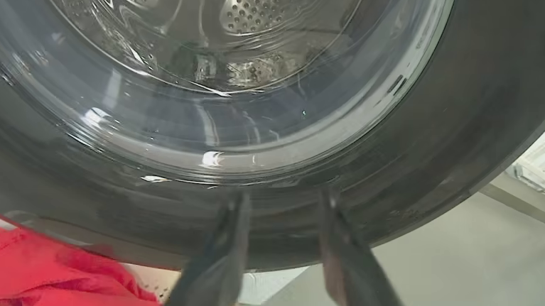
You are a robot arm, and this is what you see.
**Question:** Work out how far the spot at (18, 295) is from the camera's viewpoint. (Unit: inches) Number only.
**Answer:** 14

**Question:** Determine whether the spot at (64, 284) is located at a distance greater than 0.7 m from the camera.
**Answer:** no

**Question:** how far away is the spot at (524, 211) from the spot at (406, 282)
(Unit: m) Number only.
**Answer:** 1.36

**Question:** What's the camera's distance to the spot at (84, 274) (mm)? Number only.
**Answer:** 370

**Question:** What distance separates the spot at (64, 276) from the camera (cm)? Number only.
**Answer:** 36

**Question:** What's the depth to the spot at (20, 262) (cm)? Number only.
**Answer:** 35

